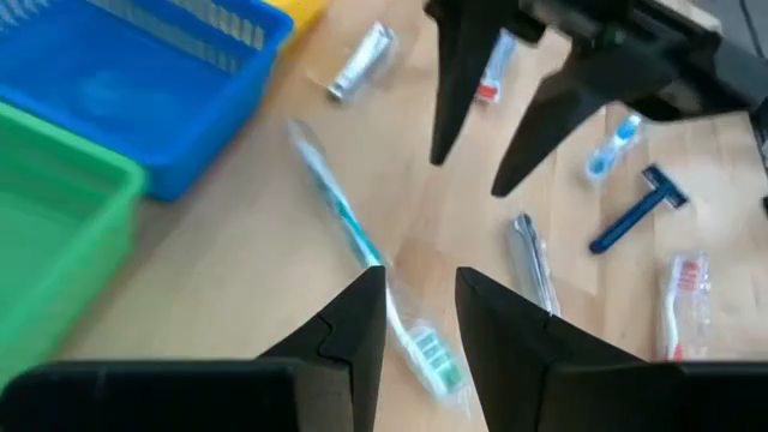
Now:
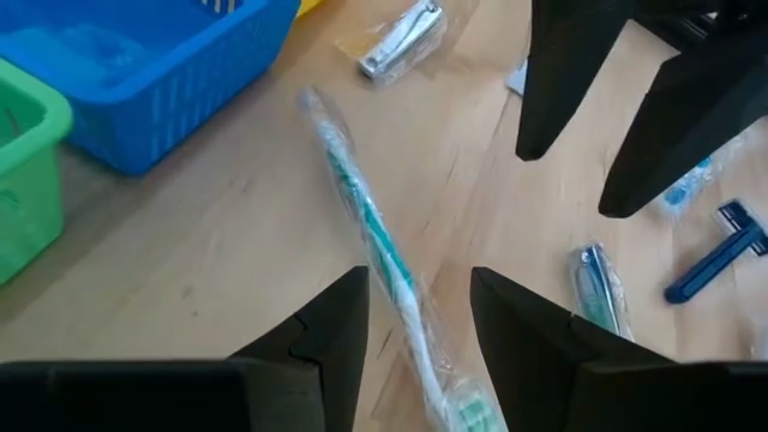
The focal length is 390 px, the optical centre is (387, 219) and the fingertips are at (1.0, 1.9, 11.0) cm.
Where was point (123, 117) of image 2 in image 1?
[174, 168]
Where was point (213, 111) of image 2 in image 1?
[222, 144]
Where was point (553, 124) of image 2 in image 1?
[448, 138]
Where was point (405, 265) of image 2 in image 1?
[374, 245]
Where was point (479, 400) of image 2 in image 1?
[430, 333]
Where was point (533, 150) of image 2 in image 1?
[437, 157]
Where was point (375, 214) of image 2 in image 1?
[347, 209]
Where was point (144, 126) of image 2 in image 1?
[182, 170]
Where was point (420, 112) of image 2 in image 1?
[381, 122]
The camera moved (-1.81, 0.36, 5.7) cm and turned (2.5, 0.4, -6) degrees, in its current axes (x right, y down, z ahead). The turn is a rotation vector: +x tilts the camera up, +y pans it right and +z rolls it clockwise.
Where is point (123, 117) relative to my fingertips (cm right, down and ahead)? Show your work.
Match in image 1: (174, 168)
Lens distortion: small
With the camera's turn undone = (174, 168) rotated by (-2.5, -0.4, 6) degrees = (177, 163)
Disparity in x = 177 - 123 = 54 px
Pixels from centre = 177 - 387 = -210 px
Depth = (focal length * move right - pixels from centre * move ahead) / disparity = (390 * (-1.81) - (-210) * 5.7) / 54 = (-705.9 - (-1197)) / 54 = 491.1 / 54 = 9.1 cm
Right of the camera = (x - centre x) * depth / focal length = (123 - 387) * 9.1 / 390 = -6.2 cm
Down from the camera = (y - centre y) * depth / focal length = (117 - 219) * 9.1 / 390 = -2.4 cm
From the fingertips = (right, down, depth) - fingertips = (-6.2, -2.4, 9.1) - (1.0, 1.9, 11.0) = (-7.2, -4.3, -1.9) cm
Between the fingers? no
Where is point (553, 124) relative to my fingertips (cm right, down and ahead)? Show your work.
Match in image 1: (448, 138)
Lens distortion: small
With the camera's turn undone = (448, 138) rotated by (-2.5, -0.4, 6) degrees = (452, 162)
Disparity in x = 452 - 553 = -101 px
Pixels from centre = 452 - 387 = 65 px
Depth = (focal length * move right - pixels from centre * move ahead) / disparity = (390 * (-1.81) - 65 * 5.7) / (-101) = (-705.9 - 370.5) / (-101) = -1076.4 / (-101) = 10.7 cm
Right of the camera = (x - centre x) * depth / focal length = (553 - 387) * 10.7 / 390 = 4.6 cm
Down from the camera = (y - centre y) * depth / focal length = (124 - 219) * 10.7 / 390 = -2.6 cm
From the fingertips = (right, down, depth) - fingertips = (4.6, -2.6, 10.7) - (1.0, 1.9, 11.0) = (3.6, -4.5, -0.3) cm
Between the fingers? no
